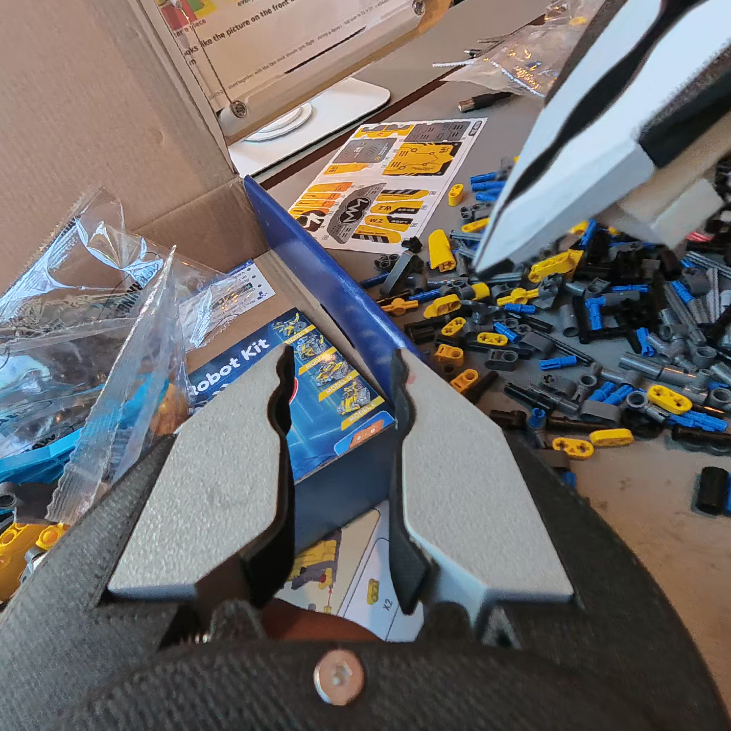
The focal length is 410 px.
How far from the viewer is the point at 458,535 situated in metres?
0.070

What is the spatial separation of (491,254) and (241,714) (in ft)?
0.539

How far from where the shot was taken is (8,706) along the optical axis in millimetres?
46

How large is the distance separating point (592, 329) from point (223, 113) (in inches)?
11.84

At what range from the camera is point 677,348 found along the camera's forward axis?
0.633ft

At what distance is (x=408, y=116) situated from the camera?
424mm

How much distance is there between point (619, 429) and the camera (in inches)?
6.97

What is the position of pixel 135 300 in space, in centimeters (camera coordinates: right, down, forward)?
(-13.8, -3.8, 24.2)

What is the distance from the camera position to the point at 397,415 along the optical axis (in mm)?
110

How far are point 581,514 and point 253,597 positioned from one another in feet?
0.200

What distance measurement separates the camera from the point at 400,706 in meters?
0.045

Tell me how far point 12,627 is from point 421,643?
0.057 m

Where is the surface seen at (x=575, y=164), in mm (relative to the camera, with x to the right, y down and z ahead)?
(68, -65, 142)

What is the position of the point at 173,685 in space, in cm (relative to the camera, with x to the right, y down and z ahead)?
(-2.3, 3.8, 4.5)

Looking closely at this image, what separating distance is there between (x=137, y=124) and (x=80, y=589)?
303 mm

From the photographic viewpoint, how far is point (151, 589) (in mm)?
59

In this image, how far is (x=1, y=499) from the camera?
0.512 feet

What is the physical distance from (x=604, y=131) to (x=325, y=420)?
155mm
